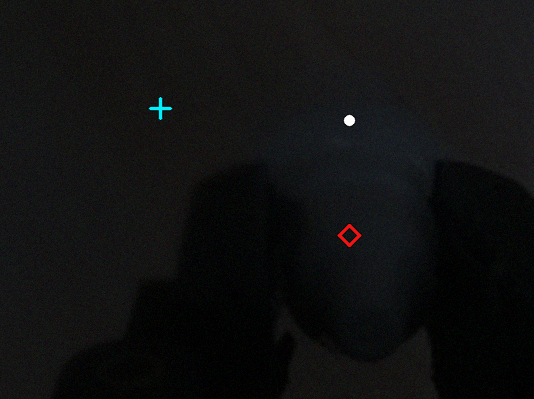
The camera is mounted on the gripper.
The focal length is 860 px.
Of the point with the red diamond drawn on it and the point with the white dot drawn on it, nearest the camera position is the point with the red diamond drawn on it.
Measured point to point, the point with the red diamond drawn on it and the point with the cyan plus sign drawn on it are 117 mm apart.
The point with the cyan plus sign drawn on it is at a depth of 205 mm.
